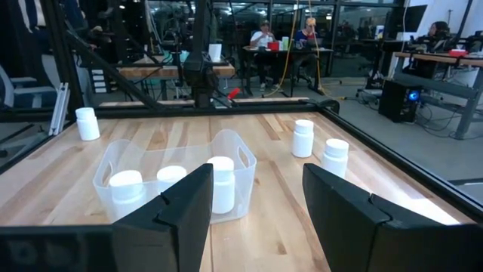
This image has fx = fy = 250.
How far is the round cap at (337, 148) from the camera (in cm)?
39.8
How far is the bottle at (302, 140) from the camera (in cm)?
53.4
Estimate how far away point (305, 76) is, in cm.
485.7
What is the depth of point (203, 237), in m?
0.087
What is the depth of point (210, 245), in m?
0.296
